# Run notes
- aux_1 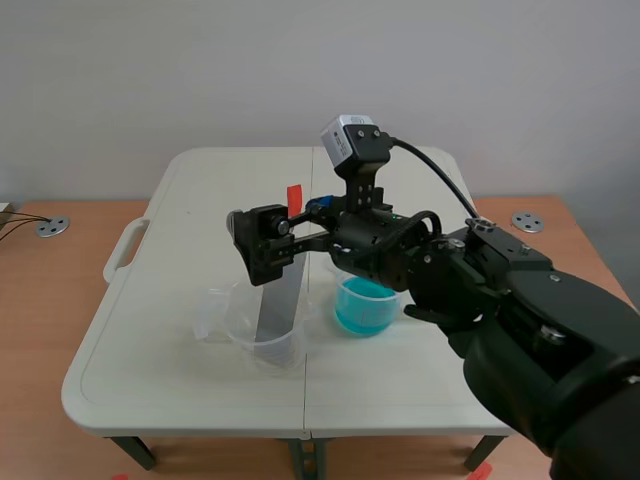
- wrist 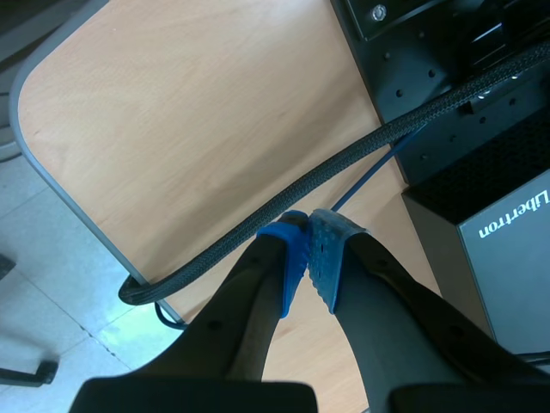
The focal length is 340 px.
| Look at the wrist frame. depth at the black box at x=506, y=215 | 9 in |
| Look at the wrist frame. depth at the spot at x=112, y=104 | 9 in |
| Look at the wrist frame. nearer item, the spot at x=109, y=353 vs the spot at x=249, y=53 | The spot at x=249, y=53 |
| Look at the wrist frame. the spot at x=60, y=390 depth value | 44 in |
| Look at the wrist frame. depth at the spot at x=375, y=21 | 9 in |
